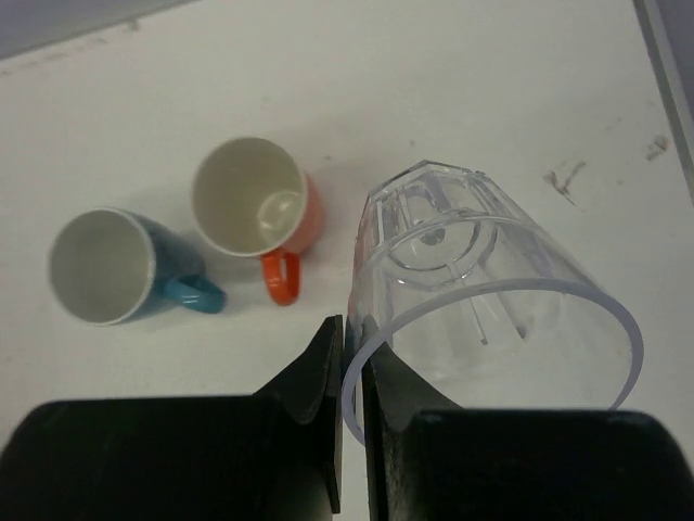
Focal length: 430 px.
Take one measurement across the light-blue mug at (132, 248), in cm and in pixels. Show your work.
Actual size ≈ 7.0 cm
Opposite edges: (129, 212), (140, 316)
Size in pixels = √((140 − 129)² + (316 − 212)²) = 105 px
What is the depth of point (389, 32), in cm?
37.8
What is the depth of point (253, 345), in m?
0.374
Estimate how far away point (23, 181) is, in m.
0.409
